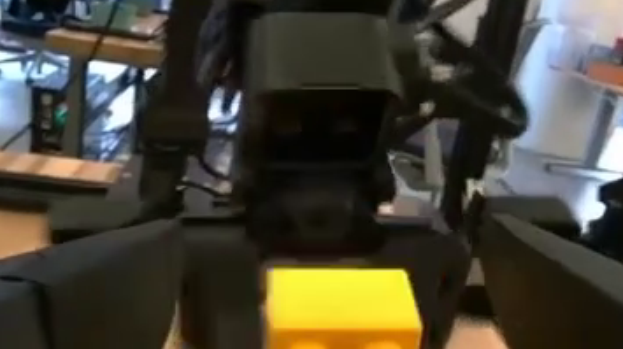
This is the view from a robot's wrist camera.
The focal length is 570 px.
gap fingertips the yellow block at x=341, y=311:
0.013 m
